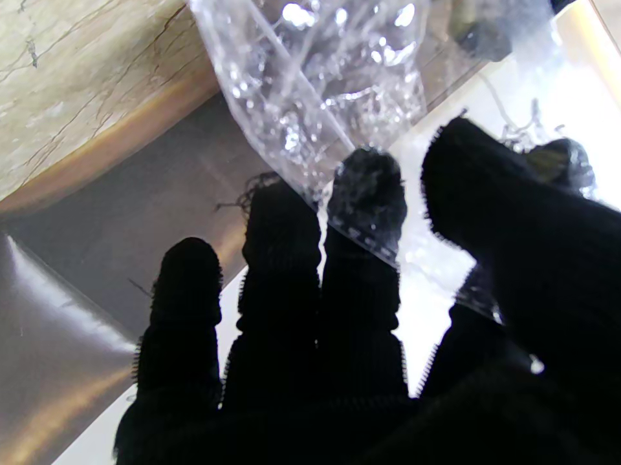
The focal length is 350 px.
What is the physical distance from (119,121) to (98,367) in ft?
0.91

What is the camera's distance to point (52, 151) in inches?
14.64

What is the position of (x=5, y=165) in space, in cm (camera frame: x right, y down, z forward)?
(-27.2, -6.0, 32.7)

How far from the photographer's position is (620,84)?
0.84 metres

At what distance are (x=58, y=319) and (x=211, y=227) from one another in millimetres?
183

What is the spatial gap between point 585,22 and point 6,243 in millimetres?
1206

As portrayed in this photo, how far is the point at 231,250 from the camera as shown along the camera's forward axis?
0.45 m

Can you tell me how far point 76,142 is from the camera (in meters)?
0.39

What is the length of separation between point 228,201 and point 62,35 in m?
0.25

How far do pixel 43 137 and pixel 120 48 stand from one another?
0.12 metres

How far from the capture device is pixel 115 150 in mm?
426

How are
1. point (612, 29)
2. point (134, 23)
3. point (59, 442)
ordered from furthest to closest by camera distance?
point (612, 29) > point (59, 442) > point (134, 23)

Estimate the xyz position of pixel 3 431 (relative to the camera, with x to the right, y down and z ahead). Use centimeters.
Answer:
(-29.9, 19.4, 35.6)

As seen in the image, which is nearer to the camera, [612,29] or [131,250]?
[131,250]

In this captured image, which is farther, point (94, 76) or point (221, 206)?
point (221, 206)

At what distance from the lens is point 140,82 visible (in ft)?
1.22

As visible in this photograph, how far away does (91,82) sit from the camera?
0.30 metres

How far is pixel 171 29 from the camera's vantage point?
1.048 ft

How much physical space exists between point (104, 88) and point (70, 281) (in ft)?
0.67

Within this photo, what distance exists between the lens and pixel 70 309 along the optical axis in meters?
0.38

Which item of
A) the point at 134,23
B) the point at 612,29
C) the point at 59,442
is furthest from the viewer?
the point at 612,29

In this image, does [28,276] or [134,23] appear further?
[28,276]

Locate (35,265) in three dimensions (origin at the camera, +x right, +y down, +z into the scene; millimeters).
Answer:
(-286, 34, 382)
